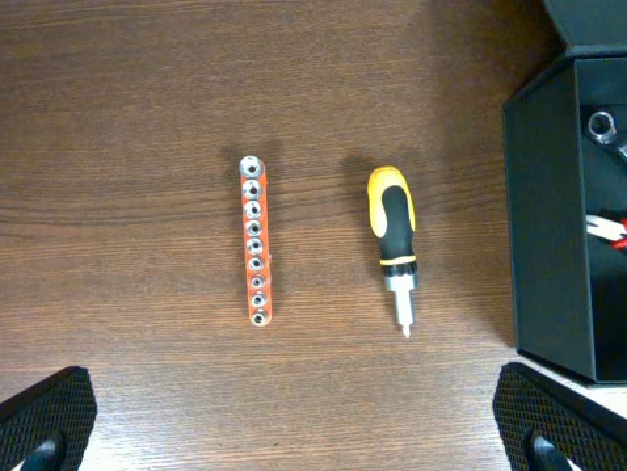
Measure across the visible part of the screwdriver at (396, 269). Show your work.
Actual size: about 11.8 cm
Edges: (387, 166), (403, 332)
Size in pixels = sqrt((403 - 387)^2 + (332 - 166)^2) = 167 px
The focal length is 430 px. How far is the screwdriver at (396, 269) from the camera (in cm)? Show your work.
Distance from the camera = focal length * actual size / size in pixels = 430 * 11.8 / 167 = 30.4 cm
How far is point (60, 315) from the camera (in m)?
0.322
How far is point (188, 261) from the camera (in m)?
0.319
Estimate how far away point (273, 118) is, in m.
0.321
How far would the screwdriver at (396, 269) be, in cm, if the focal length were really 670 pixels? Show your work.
Distance from the camera = focal length * actual size / size in pixels = 670 * 11.8 / 167 = 47.3 cm
